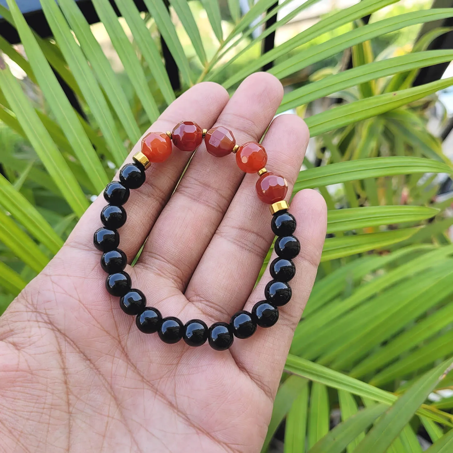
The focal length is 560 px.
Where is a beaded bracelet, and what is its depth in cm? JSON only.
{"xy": [265, 194], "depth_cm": 17.8}
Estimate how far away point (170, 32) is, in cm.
18.6
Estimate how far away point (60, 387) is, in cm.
15.4
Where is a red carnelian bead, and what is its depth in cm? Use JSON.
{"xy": [271, 188], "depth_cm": 17.8}
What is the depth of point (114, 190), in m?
0.175
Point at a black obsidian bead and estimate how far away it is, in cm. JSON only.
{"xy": [242, 325], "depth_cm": 16.6}
